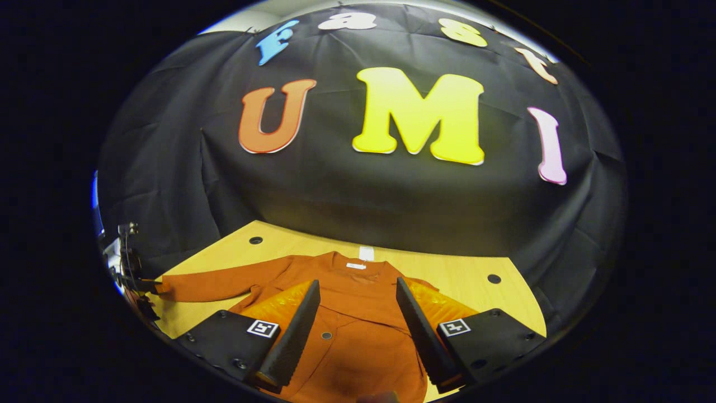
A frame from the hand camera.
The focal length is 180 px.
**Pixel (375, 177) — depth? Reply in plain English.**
From the lens, pixel (375, 177) is about 48.1 cm away.

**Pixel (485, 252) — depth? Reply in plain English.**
From the lens, pixel (485, 252) is about 51.9 cm away.

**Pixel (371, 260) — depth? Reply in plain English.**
From the lens, pixel (371, 260) is about 52.8 cm away.

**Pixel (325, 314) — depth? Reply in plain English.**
From the lens, pixel (325, 314) is about 31.0 cm away.

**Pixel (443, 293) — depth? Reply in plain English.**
From the lens, pixel (443, 293) is about 38.2 cm away.

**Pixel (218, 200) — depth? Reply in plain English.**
From the lens, pixel (218, 200) is about 58.1 cm away.

